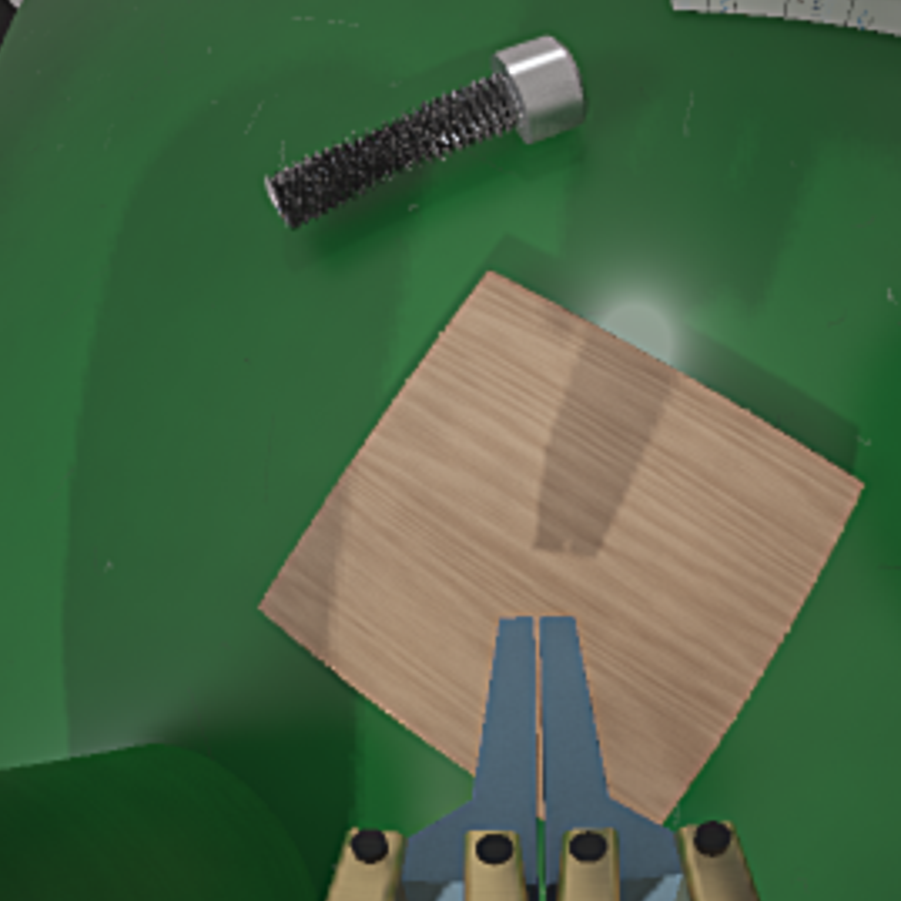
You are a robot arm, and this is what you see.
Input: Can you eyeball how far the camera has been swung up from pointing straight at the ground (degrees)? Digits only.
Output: 20
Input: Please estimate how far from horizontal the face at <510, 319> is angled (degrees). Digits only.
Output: 0
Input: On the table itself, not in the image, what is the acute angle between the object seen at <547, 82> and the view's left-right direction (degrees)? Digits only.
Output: 22
